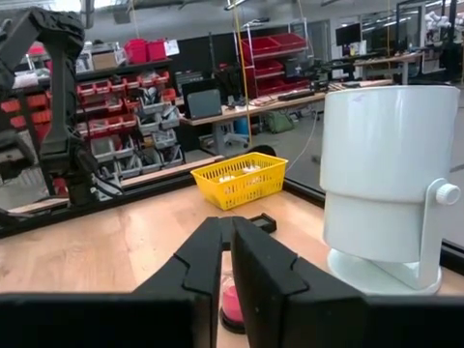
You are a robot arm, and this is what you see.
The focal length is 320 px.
In reality, the yellow tray seen at [240, 181] is 16.2 cm wide.
